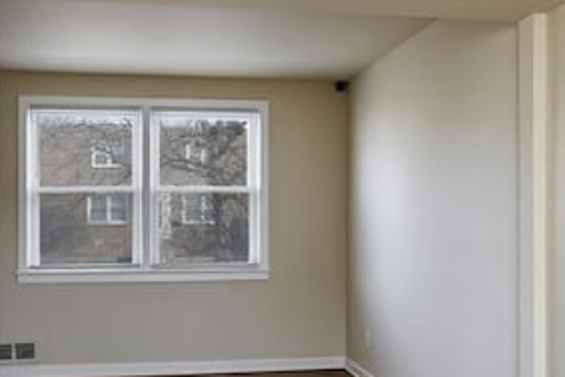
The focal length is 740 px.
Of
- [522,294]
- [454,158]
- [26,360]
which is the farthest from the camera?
[26,360]

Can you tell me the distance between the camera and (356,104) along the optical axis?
6.07 meters

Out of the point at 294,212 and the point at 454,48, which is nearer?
the point at 454,48

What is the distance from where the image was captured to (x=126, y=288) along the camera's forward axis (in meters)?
6.09

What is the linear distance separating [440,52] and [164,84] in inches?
106

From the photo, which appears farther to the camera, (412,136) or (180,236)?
(180,236)

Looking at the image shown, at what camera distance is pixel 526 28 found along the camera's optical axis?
10.5 feet

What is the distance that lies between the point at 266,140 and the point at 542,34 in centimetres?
340

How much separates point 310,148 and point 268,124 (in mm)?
411

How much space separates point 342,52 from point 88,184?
2375mm

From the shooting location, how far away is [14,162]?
6.00m

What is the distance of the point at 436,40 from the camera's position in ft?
14.2

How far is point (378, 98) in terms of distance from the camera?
5.45m

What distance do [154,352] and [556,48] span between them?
13.8ft

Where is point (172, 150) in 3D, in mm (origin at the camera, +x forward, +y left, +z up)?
(6233, 908, 307)

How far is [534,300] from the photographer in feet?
10.1

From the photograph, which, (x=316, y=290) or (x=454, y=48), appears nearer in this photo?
(x=454, y=48)

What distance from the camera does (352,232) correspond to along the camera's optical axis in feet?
20.4

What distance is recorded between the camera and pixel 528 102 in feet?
10.4

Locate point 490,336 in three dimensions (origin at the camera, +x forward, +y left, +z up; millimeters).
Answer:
(3554, -1026, -730)

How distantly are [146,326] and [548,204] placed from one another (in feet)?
12.8

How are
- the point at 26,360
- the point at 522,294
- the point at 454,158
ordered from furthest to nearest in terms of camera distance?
the point at 26,360
the point at 454,158
the point at 522,294

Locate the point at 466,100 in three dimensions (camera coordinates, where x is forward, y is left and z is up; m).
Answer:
(3.90, -0.97, 0.46)
